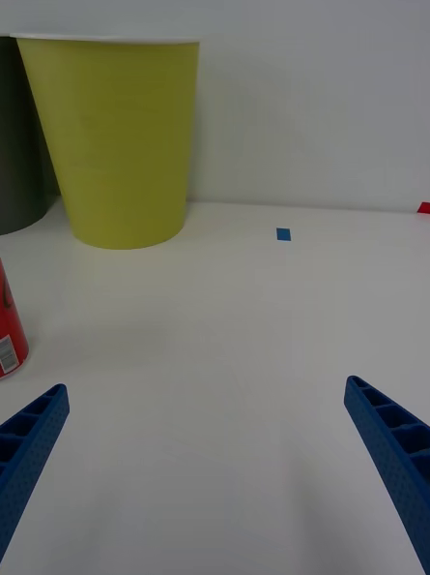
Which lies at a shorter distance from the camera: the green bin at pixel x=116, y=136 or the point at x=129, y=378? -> The point at x=129, y=378.
